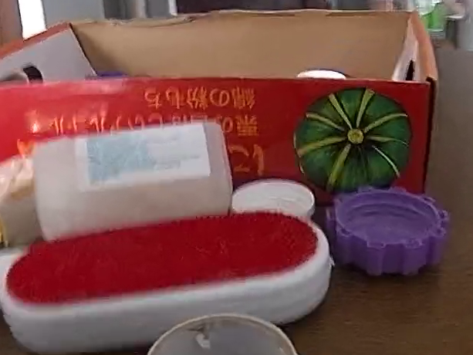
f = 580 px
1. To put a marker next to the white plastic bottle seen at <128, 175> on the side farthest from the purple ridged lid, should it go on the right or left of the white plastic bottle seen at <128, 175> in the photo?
left
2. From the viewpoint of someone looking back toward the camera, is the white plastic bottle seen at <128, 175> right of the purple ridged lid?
yes
